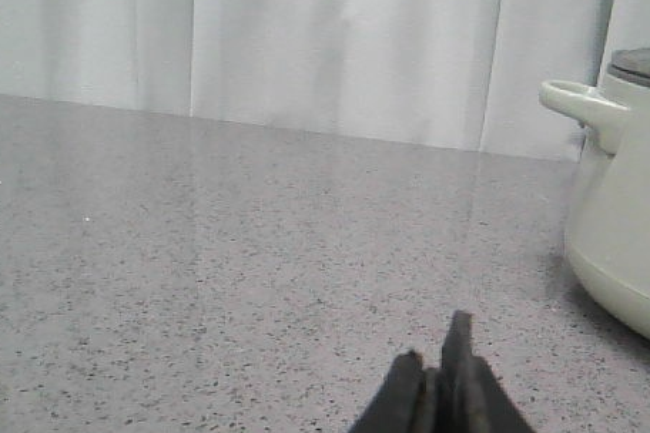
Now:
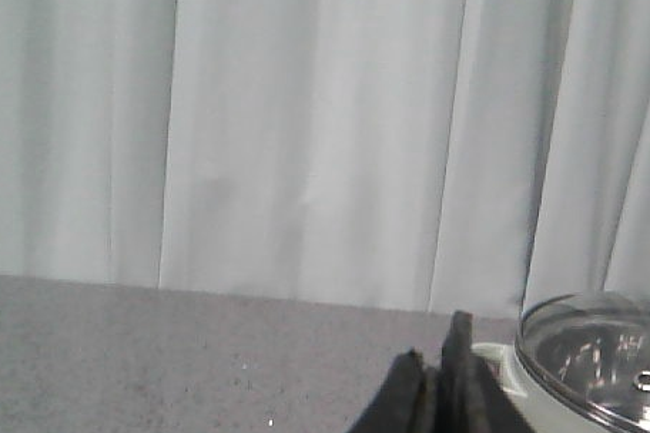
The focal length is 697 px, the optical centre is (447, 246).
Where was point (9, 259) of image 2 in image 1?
[31, 81]
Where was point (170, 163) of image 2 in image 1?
out of view
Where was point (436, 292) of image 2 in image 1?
[489, 128]
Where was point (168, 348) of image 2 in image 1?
[201, 155]
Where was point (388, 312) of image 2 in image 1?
[437, 147]
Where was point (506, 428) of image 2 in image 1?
on the gripper
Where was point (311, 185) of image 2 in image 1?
out of view
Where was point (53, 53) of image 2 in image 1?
out of view
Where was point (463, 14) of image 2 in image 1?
out of view
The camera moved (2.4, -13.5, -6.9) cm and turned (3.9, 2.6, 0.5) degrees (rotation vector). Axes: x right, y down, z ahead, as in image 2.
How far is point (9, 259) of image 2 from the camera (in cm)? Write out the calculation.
Match in image 1: (31, 81)
Lens distortion: small
With the camera's turn undone = (31, 81) rotated by (-3.9, -2.6, -0.5) degrees = (-8, 130)
Parallax in y = 130 − 259 = -129 px
Pixels from centre = 130 − 246 = -116 px
Depth = (focal length × move down − pixels from centre × move ahead) / parallax = (697 × (-13.5) − (-116) × (-6.9)) / (-129) = (-9409.5 − 800.4) / (-129) = -10209.9 / (-129) = 79.1 cm
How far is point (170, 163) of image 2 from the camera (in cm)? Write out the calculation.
Match in image 1: out of view, so can't triangulate
Depth ≈ 77.1 cm
